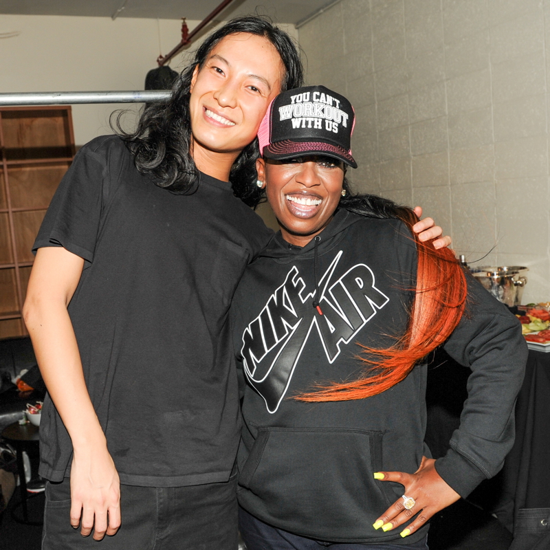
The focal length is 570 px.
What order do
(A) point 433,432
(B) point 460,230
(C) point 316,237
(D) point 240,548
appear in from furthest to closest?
1. (B) point 460,230
2. (A) point 433,432
3. (D) point 240,548
4. (C) point 316,237

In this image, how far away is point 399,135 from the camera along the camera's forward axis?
4207 millimetres

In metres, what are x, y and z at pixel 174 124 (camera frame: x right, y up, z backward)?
(-0.24, 0.36, -1.37)

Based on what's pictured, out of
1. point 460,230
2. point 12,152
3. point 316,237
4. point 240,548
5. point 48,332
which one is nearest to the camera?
point 48,332

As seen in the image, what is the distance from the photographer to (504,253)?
3.37m

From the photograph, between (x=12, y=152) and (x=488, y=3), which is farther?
(x=12, y=152)

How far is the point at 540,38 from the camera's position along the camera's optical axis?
2996mm

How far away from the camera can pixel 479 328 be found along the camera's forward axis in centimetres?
116

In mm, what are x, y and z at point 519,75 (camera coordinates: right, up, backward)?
(1353, 1102, -3145)

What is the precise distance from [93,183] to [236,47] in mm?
467

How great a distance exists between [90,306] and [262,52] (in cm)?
69

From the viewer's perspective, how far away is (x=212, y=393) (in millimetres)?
1171

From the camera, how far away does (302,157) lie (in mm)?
1336

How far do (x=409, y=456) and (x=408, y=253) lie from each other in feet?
1.38

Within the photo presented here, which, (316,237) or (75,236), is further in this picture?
(316,237)

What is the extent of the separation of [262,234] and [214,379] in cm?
40

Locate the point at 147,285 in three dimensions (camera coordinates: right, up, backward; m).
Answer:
(-0.25, -0.02, -1.13)

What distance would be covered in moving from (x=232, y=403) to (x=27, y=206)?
464 centimetres

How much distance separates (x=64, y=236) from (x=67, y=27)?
16.1 feet

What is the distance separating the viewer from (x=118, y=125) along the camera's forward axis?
1.35 metres

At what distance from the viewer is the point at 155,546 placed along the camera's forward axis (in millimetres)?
1134

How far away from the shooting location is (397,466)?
115 cm

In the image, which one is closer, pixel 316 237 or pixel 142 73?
pixel 316 237
